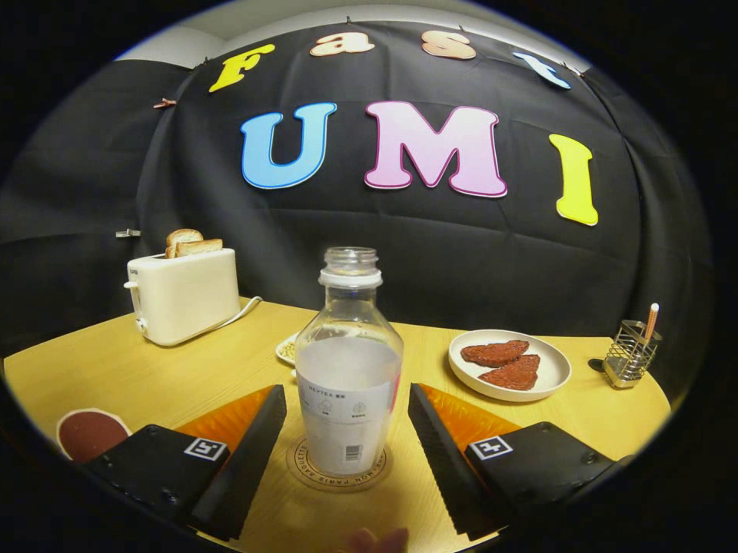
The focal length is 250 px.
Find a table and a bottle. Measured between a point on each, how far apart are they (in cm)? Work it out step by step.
Table: pixel (161, 376), depth ≈ 24.7 cm
Bottle: pixel (350, 361), depth ≈ 10.7 cm
Difference in the image plane ≈ 27.8 cm
Depth difference = 24.7 - 10.7 = 14.0 cm
Distance = √(difference in the image plane² + depth difference²) = √(27.8² + 14.0²) = 31.1 cm
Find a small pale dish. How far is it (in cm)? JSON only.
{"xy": [286, 349], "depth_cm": 33.1}
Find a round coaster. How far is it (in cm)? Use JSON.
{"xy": [307, 470], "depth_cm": 13.2}
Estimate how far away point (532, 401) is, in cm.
19.3
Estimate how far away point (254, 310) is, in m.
0.53
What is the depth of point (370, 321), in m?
0.12
